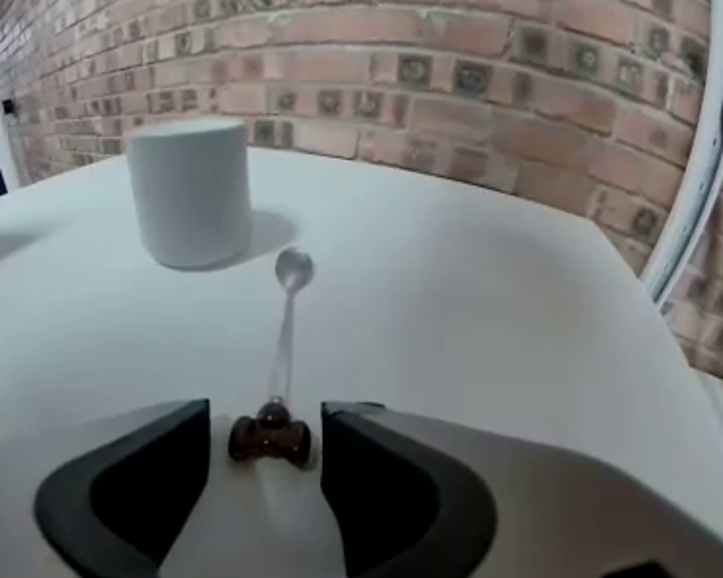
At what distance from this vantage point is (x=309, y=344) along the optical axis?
0.148m

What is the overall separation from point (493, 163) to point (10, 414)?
544 mm

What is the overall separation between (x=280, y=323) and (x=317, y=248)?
0.085m

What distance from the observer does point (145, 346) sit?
11.9cm

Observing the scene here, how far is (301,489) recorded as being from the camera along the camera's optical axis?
0.308 feet

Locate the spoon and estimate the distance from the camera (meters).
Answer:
(286, 323), 0.155 meters

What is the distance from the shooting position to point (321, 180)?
1.182 feet

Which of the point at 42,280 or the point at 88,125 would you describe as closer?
the point at 42,280

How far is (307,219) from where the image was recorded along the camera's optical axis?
26.2 cm

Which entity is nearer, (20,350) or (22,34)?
(20,350)

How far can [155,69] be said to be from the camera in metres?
0.430

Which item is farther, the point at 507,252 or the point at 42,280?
the point at 507,252

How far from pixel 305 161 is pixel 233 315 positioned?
1.190 ft

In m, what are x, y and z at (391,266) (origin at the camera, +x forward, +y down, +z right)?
(0.220, -0.016, 0.022)

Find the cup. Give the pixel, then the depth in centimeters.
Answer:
(188, 192), 14.0 centimeters

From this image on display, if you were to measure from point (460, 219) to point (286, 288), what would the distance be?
0.217 metres

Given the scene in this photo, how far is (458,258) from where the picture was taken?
0.812ft

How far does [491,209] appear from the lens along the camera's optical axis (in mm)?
360

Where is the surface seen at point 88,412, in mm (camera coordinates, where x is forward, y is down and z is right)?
(85, 58, -108)
